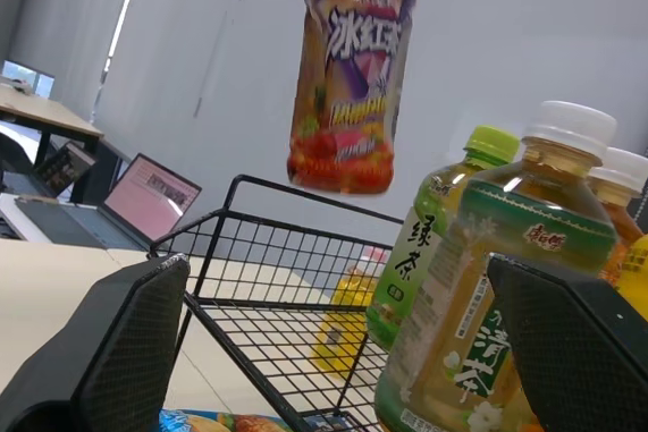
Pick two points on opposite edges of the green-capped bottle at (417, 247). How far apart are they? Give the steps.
Actual size ≈ 15.1 cm
Edges: (368, 323), (495, 128)
Size in the image = sqrt((495 - 368)^2 + (323 - 128)^2) = 233 px
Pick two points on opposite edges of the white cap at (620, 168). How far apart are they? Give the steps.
Actual size ≈ 1.8 cm
Edges: (616, 182), (627, 152)
Size in the image = sqrt((627 - 616)^2 + (182 - 152)^2) = 32 px
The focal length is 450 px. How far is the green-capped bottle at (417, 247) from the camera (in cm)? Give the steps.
Depth = focal length * actual size / size in the image = 450 * 15.1 / 233 = 29.2 cm
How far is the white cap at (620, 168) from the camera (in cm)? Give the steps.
Depth = focal length * actual size / size in the image = 450 * 1.8 / 32 = 25.3 cm
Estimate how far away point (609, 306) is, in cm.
7.1
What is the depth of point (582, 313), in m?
0.07
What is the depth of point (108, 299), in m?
0.07
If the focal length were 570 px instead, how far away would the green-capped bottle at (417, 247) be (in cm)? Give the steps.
Depth = focal length * actual size / size in the image = 570 * 15.1 / 233 = 36.9 cm
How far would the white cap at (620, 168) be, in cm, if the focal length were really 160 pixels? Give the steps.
Depth = focal length * actual size / size in the image = 160 * 1.8 / 32 = 9.0 cm
